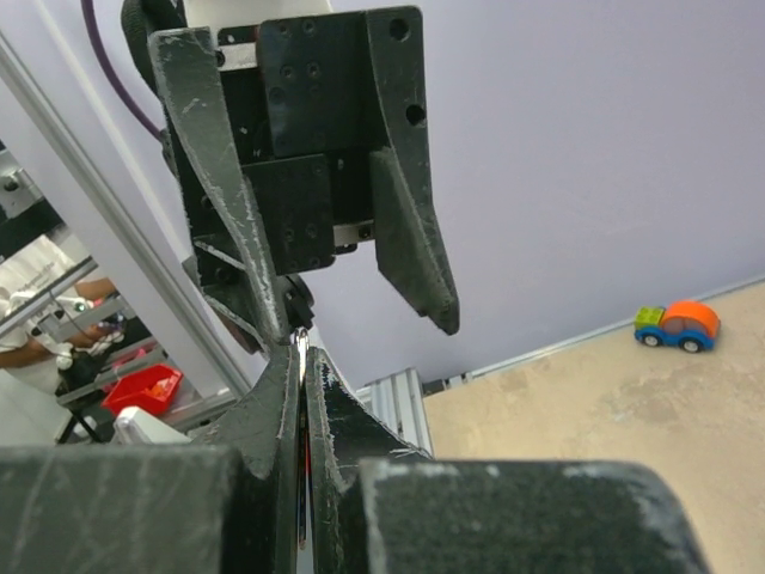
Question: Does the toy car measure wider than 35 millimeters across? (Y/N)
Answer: Y

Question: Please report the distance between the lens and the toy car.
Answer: 710 millimeters

